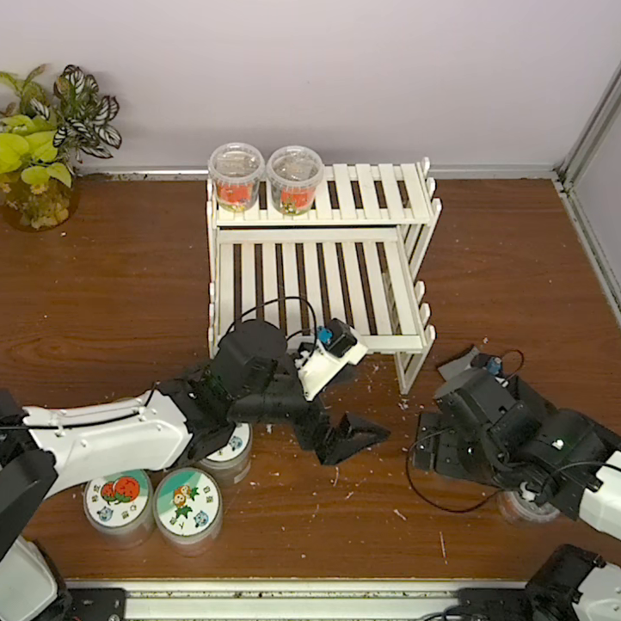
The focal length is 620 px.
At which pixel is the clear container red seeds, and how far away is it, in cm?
(236, 168), 76.8 cm
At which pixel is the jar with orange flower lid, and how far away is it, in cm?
(188, 503), 76.1 cm
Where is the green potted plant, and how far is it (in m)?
(27, 149), 0.978 m
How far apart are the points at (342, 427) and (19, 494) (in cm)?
37.0
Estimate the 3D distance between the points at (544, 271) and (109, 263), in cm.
76.5
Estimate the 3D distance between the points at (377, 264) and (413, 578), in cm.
41.5
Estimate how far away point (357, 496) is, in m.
0.850
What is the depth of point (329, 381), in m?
0.706
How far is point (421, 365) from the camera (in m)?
0.873
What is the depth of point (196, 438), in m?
0.621
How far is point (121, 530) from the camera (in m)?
0.753
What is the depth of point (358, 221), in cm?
79.9
